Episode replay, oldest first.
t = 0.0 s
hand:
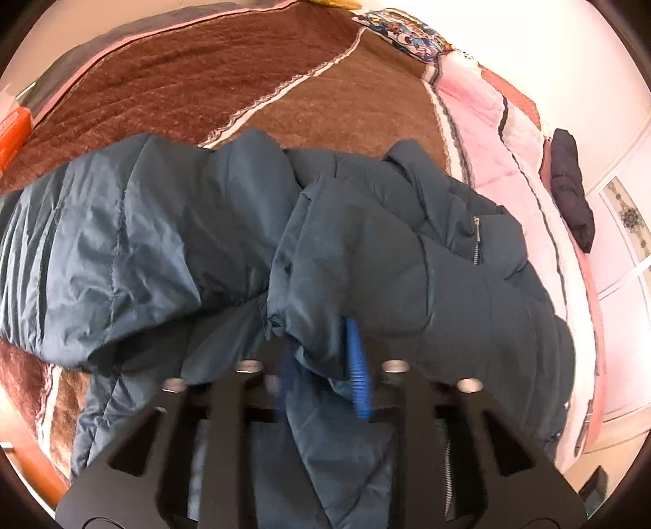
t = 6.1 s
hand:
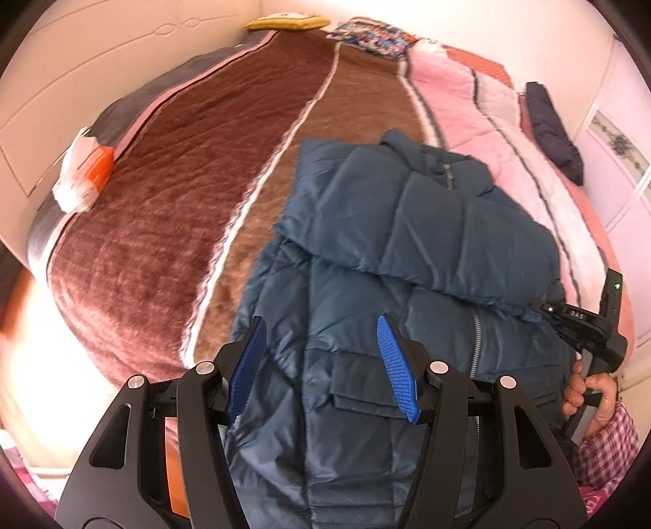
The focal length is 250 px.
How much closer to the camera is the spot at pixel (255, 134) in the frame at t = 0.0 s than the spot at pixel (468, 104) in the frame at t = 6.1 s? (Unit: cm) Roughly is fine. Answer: 59 cm
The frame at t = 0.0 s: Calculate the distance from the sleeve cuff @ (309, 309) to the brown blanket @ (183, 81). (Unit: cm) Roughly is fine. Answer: 32 cm
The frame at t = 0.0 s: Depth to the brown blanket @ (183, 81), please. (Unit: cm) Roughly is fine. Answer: 22 cm
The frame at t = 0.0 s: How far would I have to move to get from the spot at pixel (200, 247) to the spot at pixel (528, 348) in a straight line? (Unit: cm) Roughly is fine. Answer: 28 cm
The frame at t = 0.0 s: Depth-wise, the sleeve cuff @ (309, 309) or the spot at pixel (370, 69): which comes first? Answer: The sleeve cuff @ (309, 309)
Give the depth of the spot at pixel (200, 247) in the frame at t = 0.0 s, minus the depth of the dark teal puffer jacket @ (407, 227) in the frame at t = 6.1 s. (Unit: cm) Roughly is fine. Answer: -11 cm
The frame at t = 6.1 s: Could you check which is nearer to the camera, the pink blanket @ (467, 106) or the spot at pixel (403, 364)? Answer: The spot at pixel (403, 364)
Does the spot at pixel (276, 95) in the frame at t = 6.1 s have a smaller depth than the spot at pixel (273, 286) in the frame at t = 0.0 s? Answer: No
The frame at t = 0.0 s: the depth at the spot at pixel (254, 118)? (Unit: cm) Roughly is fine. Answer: 22 cm
